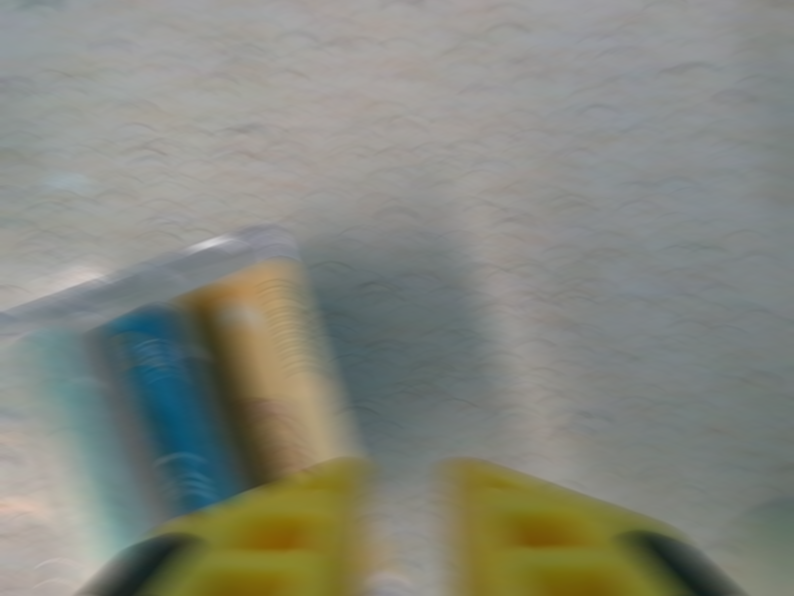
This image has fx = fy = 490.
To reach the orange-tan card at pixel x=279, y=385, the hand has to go left.
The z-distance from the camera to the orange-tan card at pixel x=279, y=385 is five inches.
